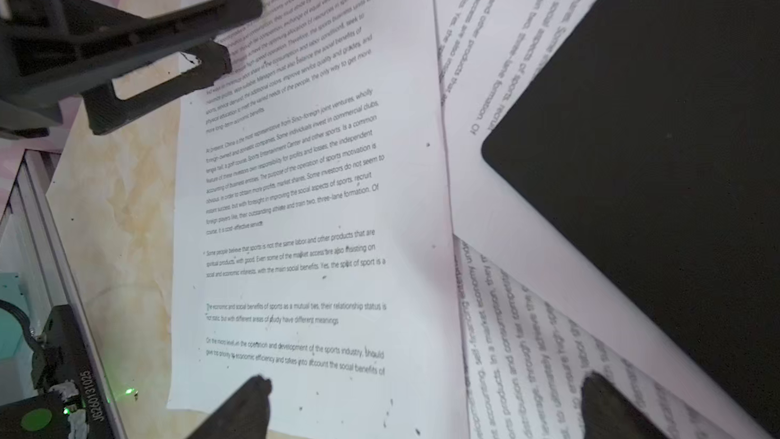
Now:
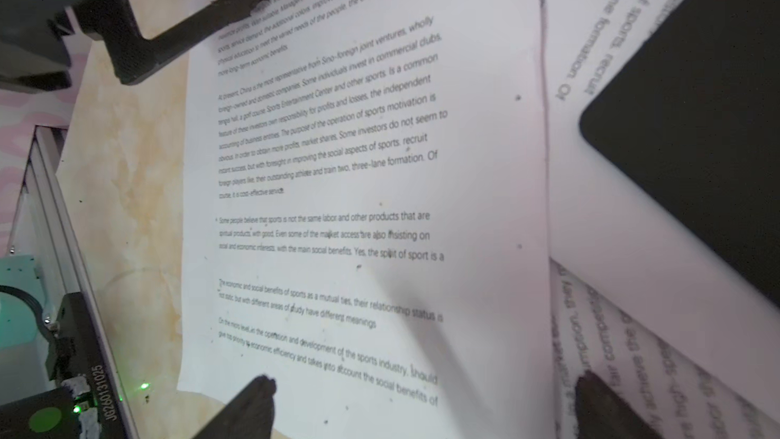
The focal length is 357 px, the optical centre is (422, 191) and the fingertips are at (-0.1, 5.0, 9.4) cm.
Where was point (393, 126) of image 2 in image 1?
[347, 167]
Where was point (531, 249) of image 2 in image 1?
[441, 247]
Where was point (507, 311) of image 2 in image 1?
[432, 294]
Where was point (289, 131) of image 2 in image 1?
[266, 175]
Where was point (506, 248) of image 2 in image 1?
[425, 248]
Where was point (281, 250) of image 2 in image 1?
[261, 272]
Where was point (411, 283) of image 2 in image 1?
[363, 284]
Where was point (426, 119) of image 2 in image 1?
[370, 162]
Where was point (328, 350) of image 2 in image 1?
[301, 349]
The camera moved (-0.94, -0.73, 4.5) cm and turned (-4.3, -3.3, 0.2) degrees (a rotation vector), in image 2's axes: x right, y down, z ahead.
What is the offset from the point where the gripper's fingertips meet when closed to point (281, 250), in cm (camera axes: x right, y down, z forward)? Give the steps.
Match in image 1: (261, 272)
Lens distortion: small
Corrected for the turn = (261, 272) rotated by (4.3, 3.3, -0.2) degrees = (287, 243)
Parallax in y = 243 - 250 = -7 px, too small to triangulate
Depth by eye ≈ 16.3 cm
Right of the camera ≈ -6.4 cm
Down from the camera ≈ 2.5 cm
Offset = (right, down, depth) - fingertips = (-6.4, 2.5, 16.3) - (-0.1, 5.0, 9.4) = (-6.3, -2.5, 6.9) cm
Is that point where the fingertips would close? no
